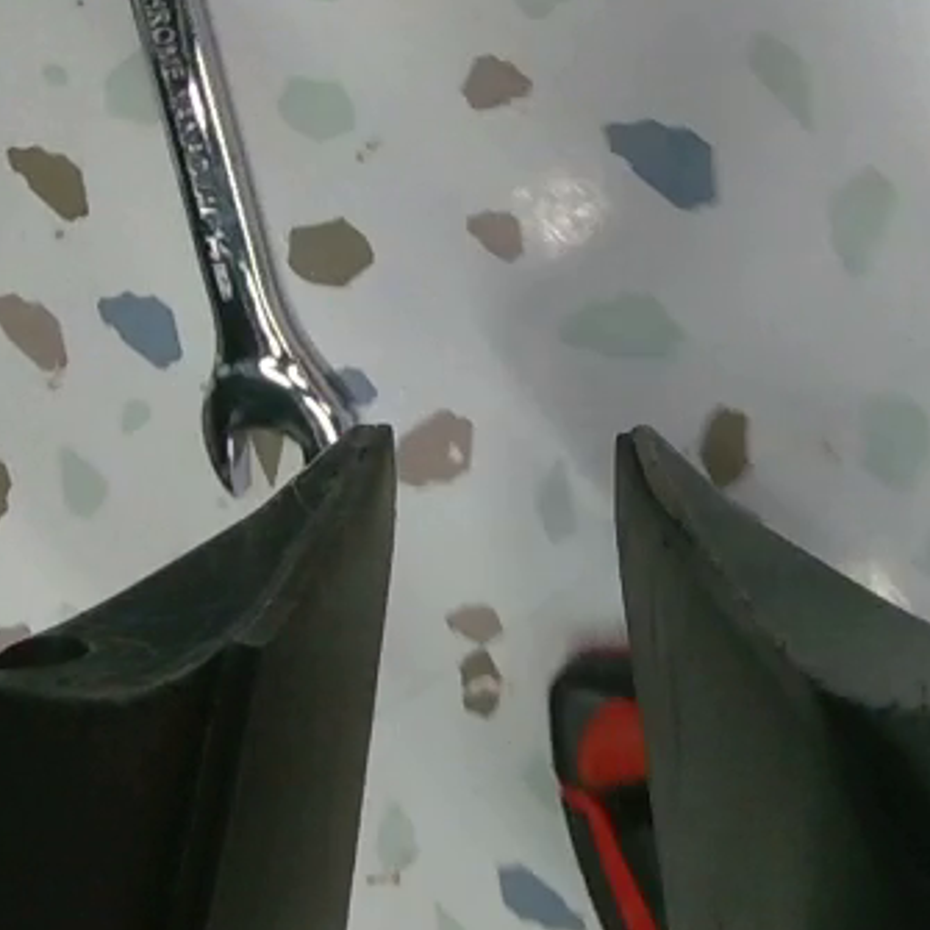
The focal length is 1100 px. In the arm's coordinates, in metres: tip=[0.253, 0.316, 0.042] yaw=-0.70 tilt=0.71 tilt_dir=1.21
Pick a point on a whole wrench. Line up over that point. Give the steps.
Whole wrench: at (276, 381)
Spot straight below the gripper: (563, 375)
Error right in the picture ≈ -0.053 m
Error up in the picture ≈ -0.005 m
Picture right, in the arm's axes = (cos(yaw), sin(yaw)) = (cos(-0.70), sin(-0.70)) = (0.765, -0.644)
Picture up, in the arm's axes = (-sin(yaw), cos(yaw)) = (0.644, 0.765)
Move = error right × picture right + error up × picture up = -0.053 × (0.765, -0.644) + (-0.005) × (0.644, 0.765) = (-0.044, 0.030) m
New position = tip + move = (0.253, 0.316) + (-0.044, 0.030) = (0.209, 0.346) m
Length of the move = √((-0.044)² + 0.030²) = 0.053 m
Already lined up (within 0.02 m)? 0.053 ≥ 0.02, so no
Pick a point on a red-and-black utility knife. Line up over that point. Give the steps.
Red-and-black utility knife: at (595, 728)
Spot straight below the gripper: (563, 375)
Error right in the picture ≈ 0.009 m
Error up in the picture ≈ -0.058 m
Picture right, in the arm's axes = (cos(yaw), sin(yaw)) = (cos(-0.70), sin(-0.70)) = (0.765, -0.644)
Picture up, in the arm's axes = (-sin(yaw), cos(yaw)) = (0.644, 0.765)
Move = error right × picture right + error up × picture up = 0.009 × (0.765, -0.644) + (-0.058) × (0.644, 0.765) = (-0.030, -0.050) m
New position = tip + move = (0.253, 0.316) + (-0.030, -0.050) = (0.223, 0.266) m
Length of the move = √((-0.030)² + (-0.050)²) = 0.058 m
Already lined up (within 0.02 m)? 0.058 ≥ 0.02, so no
